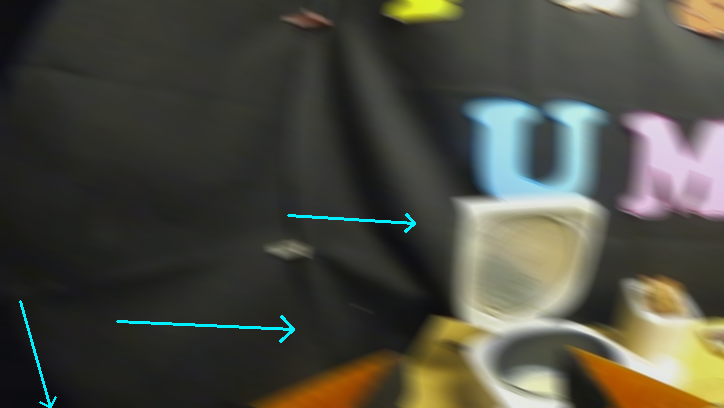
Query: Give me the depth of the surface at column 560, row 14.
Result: About 64.1 cm.
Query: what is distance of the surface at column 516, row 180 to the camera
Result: About 75.3 cm.
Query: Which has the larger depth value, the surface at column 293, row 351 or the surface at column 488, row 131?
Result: The surface at column 293, row 351.
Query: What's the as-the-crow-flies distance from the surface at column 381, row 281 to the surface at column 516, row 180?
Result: About 48.8 cm.
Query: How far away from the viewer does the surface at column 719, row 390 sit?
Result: About 24.5 cm.
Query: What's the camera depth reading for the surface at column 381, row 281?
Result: About 93.8 cm.
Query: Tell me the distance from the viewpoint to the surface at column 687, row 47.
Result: About 48.5 cm.
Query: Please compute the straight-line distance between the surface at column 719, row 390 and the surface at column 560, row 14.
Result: About 108.7 cm.
